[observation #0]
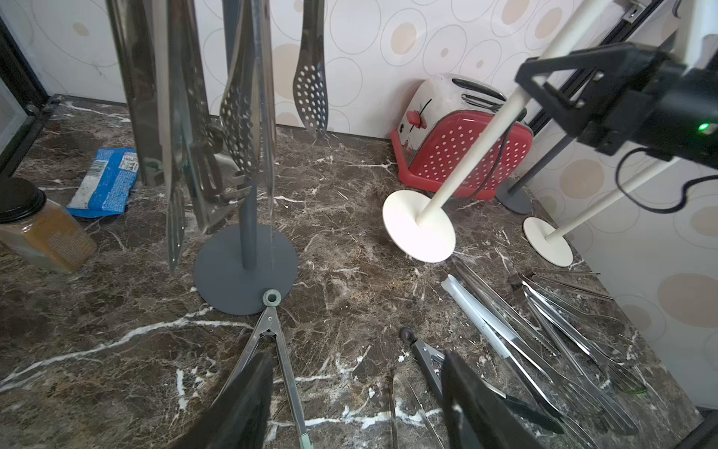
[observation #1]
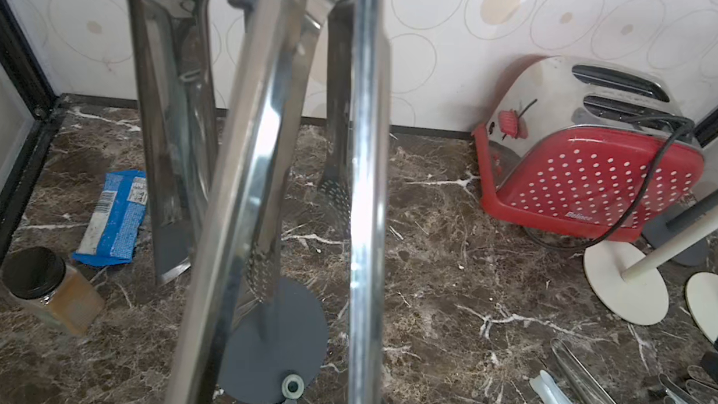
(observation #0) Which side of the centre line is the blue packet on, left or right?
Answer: left
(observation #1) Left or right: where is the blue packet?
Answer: left
